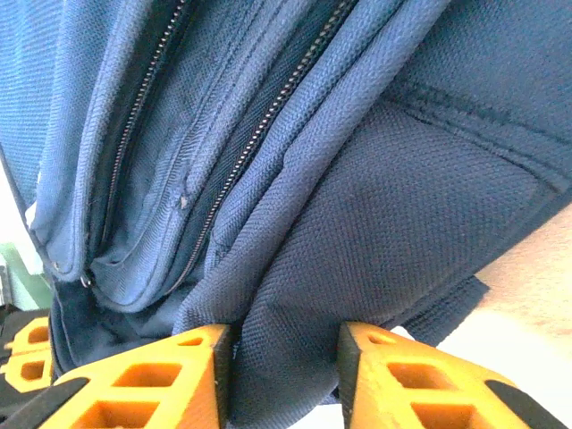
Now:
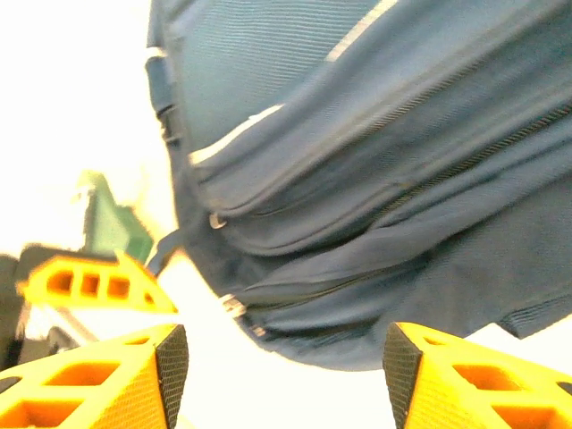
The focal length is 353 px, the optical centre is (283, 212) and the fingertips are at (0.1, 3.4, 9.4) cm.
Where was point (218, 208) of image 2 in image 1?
[59, 274]
